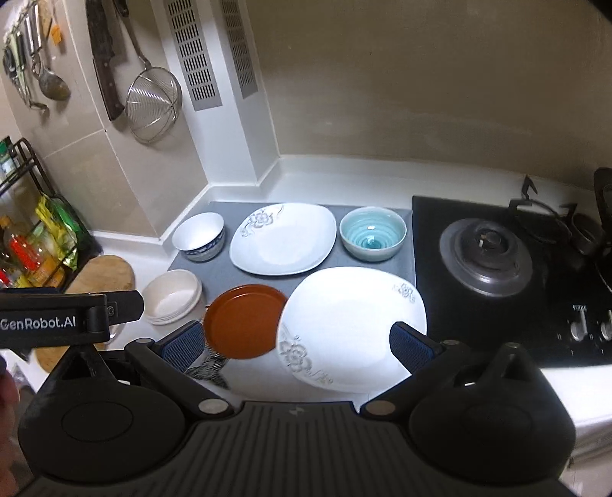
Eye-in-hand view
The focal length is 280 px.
In camera coordinates, the gas hob seen at column 486, row 260 has a depth of 0.409 metres.
Judging by eye, the teal bowl seen at column 373, row 233 is 0.520 metres from the camera.
The gas hob seen at column 486, row 260 and the spot at column 89, row 203 sit about 0.853 metres from each other.
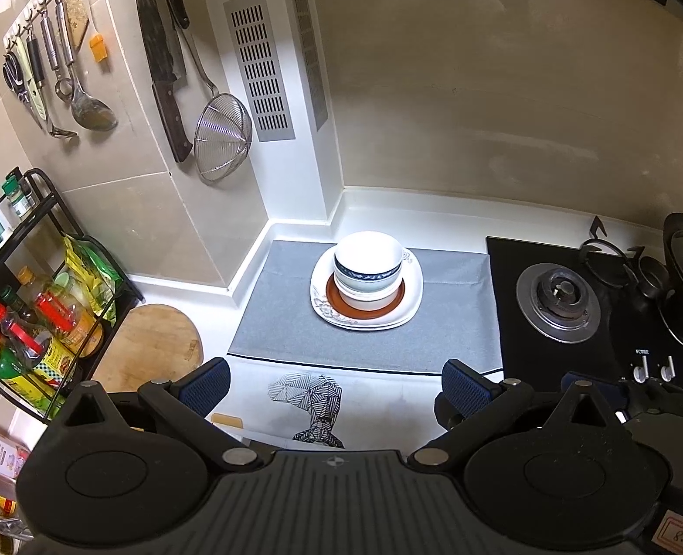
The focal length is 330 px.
In camera coordinates, the printed cloth seen at column 314, row 407 has a depth of 0.483 metres.
Judging by eye, the grey mat seen at column 279, row 316 is 0.623 metres from the camera.
The red-rimmed plate seen at column 394, row 301 and the wooden board seen at column 152, row 342 sit about 0.504 metres from each other.
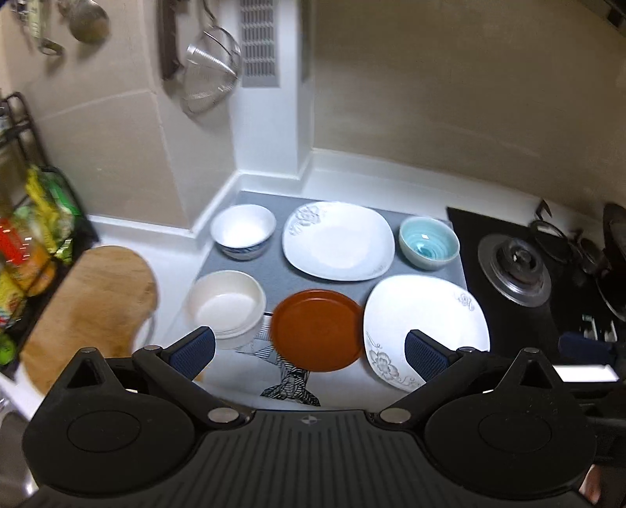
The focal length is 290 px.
In camera coordinates, the teal bowl seen at column 429, row 242 has a depth of 0.557 metres.
Judging by eye, the grey mat seen at column 274, row 274 is 0.512 metres from the camera.
The cream bowl seen at column 227, row 303 and the brown round plate seen at column 317, row 330 sit about 0.148 metres from each other.
